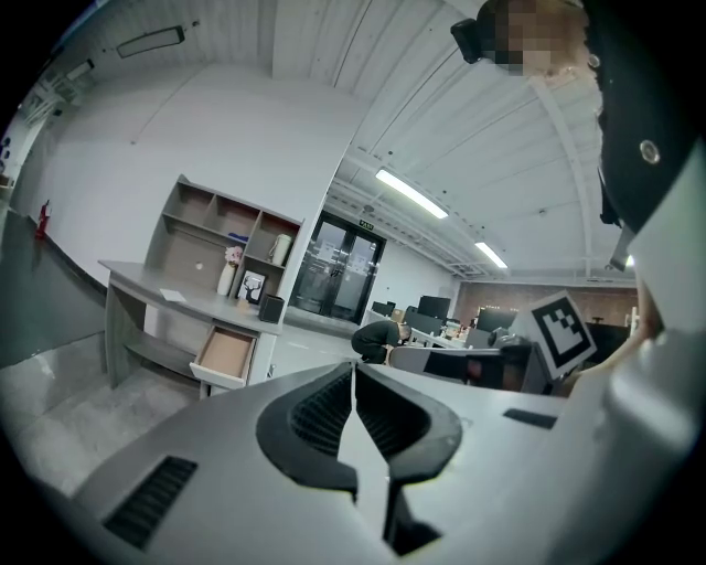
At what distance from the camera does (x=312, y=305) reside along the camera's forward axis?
12.146ft

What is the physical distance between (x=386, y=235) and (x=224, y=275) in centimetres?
379.6

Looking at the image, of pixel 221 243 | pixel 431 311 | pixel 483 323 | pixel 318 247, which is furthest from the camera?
pixel 318 247

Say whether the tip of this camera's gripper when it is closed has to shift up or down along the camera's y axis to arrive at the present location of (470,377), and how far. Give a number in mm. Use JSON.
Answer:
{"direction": "down", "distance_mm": 23}

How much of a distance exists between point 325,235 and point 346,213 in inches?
27.88

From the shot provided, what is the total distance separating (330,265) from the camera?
3811 mm

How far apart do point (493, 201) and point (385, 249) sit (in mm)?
2593

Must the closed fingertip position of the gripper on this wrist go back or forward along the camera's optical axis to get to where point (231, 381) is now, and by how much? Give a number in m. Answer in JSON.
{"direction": "forward", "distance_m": 0.348}

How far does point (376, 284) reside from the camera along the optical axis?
4052 millimetres

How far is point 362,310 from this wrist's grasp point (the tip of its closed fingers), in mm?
3986

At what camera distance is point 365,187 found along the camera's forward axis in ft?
8.90

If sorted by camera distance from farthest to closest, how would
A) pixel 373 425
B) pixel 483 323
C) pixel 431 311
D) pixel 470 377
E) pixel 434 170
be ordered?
pixel 431 311
pixel 434 170
pixel 483 323
pixel 470 377
pixel 373 425

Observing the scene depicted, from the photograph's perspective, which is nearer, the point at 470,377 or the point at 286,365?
the point at 470,377

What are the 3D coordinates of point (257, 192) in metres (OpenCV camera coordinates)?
(-0.629, -0.604, 0.952)

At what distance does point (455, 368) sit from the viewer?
0.379 ft

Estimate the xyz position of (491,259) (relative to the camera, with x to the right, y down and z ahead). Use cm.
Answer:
(342.2, -55.3, 335.8)

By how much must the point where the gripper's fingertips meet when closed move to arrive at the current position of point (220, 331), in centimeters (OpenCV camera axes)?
(-59.0, 16.5, 50.2)

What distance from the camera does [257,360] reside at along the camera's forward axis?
97.9 cm

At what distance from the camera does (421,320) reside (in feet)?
7.86

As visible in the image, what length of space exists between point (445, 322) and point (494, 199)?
195.9cm

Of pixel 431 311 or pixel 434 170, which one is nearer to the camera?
pixel 434 170

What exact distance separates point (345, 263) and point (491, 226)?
3096 mm

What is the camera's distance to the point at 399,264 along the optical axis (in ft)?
13.93

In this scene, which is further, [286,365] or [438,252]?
[438,252]

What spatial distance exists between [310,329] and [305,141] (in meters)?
3.24

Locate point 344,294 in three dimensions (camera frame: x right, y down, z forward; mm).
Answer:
(-160, 277, 3914)

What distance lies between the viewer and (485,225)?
8.043 feet
